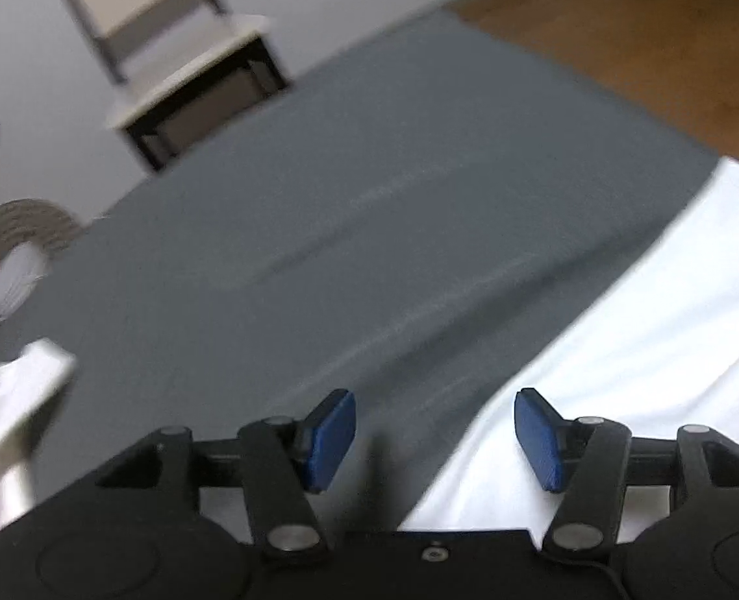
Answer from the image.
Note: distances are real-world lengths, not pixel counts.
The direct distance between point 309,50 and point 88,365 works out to 137 cm.
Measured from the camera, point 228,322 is 23 cm away.
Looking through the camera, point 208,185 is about 32 cm away.
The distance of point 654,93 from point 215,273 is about 113 cm.
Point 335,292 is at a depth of 21 cm.
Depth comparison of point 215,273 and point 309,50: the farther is point 309,50.
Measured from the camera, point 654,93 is 94 cm away.
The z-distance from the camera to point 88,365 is 26 cm.
